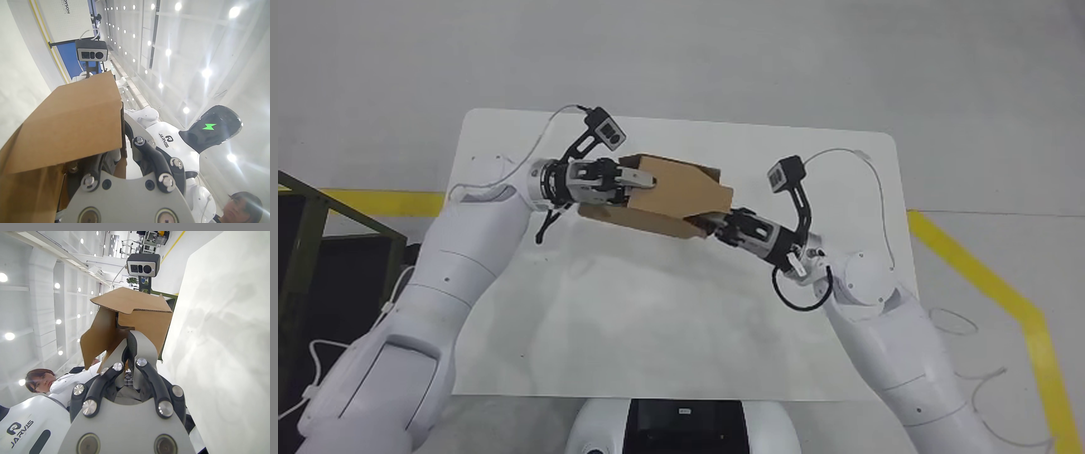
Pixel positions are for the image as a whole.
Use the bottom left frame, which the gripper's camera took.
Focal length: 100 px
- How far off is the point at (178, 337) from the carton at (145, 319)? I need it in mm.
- They're about 438 mm apart.
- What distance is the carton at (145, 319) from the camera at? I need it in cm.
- The depth is 12.7 cm.
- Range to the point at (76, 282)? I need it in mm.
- Around 5014 mm.
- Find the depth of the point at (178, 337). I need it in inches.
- About 19.8 in.
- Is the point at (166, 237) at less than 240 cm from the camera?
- No
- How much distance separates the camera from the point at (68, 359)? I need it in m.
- The depth is 5.328 m.
